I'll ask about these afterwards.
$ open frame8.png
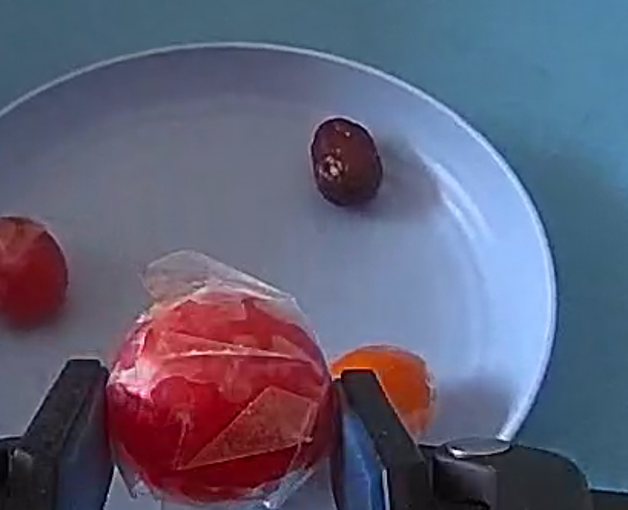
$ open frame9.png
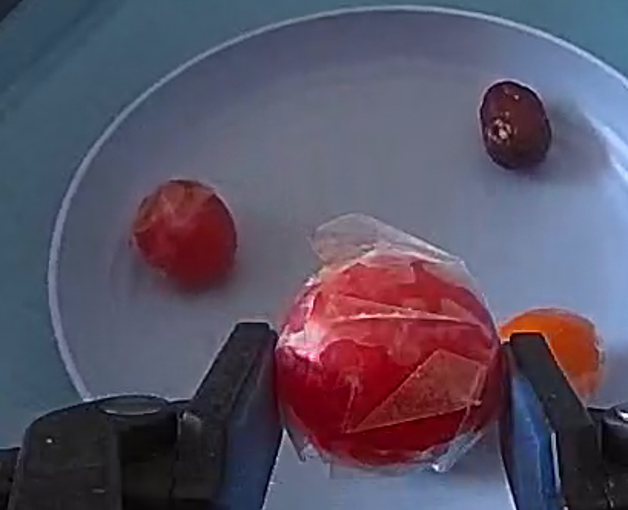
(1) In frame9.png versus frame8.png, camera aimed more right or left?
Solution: left
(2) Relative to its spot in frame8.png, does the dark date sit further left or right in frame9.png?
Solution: right
